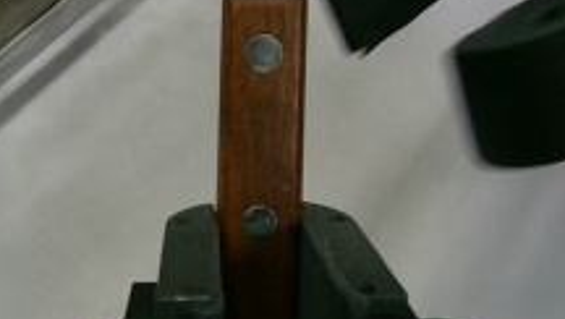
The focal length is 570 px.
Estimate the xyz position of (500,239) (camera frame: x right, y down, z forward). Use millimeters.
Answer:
(85, 32, 235)

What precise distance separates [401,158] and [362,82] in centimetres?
3.8

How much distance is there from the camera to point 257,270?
8.8cm

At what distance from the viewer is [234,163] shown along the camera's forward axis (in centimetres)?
8.5

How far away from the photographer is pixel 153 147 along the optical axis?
0.215 m

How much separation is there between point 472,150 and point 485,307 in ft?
0.223

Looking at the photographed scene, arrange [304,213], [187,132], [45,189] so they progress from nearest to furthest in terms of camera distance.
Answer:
[304,213] → [45,189] → [187,132]

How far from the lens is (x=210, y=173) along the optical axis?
215 mm

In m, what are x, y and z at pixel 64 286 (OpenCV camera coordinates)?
(-0.074, 0.043, 0.181)

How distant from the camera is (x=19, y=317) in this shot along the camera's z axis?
6.79 inches

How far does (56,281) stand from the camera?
0.595 ft

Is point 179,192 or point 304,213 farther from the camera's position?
point 179,192

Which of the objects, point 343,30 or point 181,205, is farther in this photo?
point 181,205

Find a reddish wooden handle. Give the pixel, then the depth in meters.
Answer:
(257, 111), 0.084 meters

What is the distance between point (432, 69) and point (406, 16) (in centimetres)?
14.6

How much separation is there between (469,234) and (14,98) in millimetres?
185

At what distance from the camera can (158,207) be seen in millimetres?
204

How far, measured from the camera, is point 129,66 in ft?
0.753
